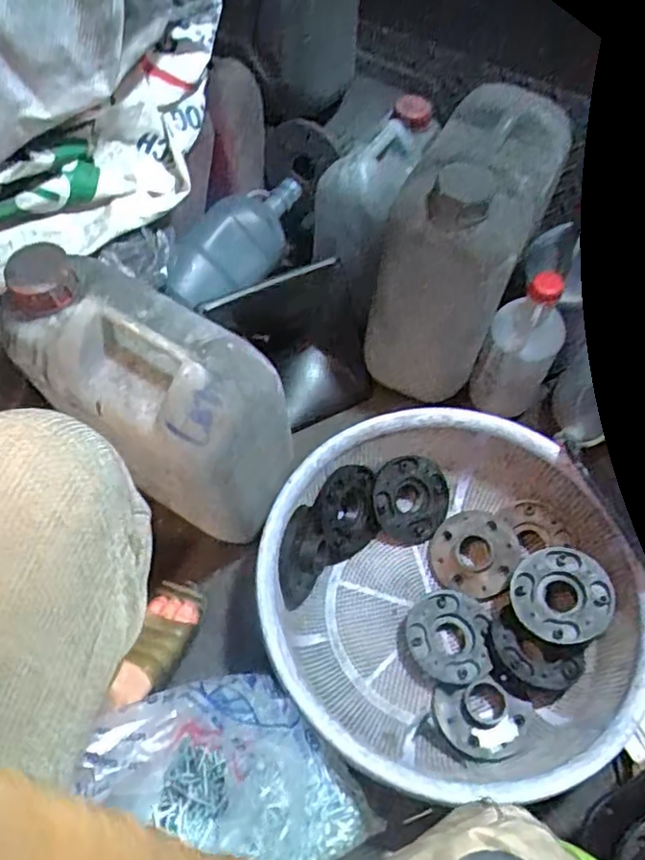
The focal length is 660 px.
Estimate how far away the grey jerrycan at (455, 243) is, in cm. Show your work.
Edge pixels: (524, 87), (387, 388)
Actual size ≈ 38.0 cm
Apparent size = √((524 − 387)² + (388 − 87)²) = 331 px
Distance = focal length × actual size ÷ apparent size = 660 × 38.0 ÷ 331 = 75.8 cm
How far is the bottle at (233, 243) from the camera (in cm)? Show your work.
Edge pixels: (166, 293), (298, 182)
Actual size ≈ 23.3 cm
Apparent size = √((298 − 166)² + (293 − 182)²) = 172 px
Distance = focal length × actual size ÷ apparent size = 660 × 23.3 ÷ 172 = 89.4 cm
